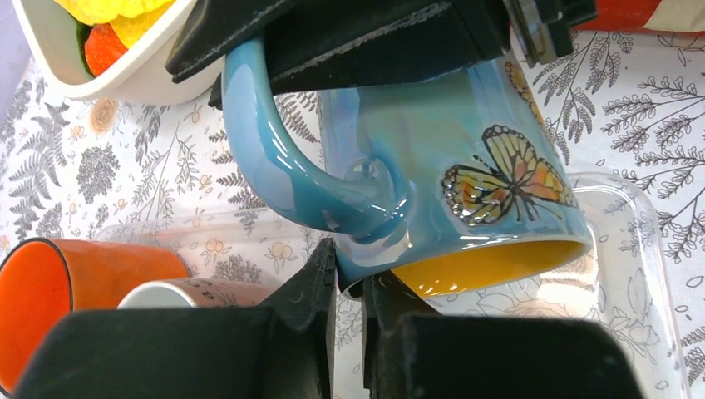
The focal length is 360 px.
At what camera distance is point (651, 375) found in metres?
0.157

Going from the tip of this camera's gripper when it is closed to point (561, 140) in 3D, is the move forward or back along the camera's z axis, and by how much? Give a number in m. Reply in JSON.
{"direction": "forward", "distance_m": 0.035}

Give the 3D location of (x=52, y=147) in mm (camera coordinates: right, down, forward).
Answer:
(-320, -59, 376)

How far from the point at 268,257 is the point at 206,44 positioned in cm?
17.7

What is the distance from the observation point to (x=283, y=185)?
0.086 metres

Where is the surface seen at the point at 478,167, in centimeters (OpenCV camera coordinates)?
(3.3, -1.0, 9.5)

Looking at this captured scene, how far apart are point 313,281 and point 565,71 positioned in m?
0.178

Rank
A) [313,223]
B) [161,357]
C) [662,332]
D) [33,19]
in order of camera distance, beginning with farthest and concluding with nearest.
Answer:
[33,19], [662,332], [313,223], [161,357]

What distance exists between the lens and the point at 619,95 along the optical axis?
0.580 feet

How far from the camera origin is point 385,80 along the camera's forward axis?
0.092 m

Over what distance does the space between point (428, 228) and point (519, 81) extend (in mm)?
60

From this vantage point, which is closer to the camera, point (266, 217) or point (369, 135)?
point (369, 135)

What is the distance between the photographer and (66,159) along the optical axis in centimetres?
36.2

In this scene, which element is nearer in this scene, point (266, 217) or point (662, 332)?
point (662, 332)

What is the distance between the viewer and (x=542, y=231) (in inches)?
3.61

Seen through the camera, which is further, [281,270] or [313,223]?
[281,270]

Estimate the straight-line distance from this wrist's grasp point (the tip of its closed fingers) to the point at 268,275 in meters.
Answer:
0.114

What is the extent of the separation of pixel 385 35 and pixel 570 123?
0.486 feet

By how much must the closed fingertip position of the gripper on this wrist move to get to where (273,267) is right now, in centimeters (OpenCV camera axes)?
(-5.2, 2.5, 9.4)

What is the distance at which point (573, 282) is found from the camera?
173mm

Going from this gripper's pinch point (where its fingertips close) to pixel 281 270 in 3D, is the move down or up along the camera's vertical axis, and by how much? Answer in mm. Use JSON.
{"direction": "down", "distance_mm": 27}

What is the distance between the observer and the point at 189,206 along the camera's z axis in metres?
0.283

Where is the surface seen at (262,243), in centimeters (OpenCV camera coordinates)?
(-6.4, 2.8, 25.0)

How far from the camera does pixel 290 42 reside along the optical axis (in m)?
0.093

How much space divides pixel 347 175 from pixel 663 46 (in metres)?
0.183

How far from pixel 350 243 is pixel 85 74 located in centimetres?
27.4

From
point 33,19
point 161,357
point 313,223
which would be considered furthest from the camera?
point 33,19
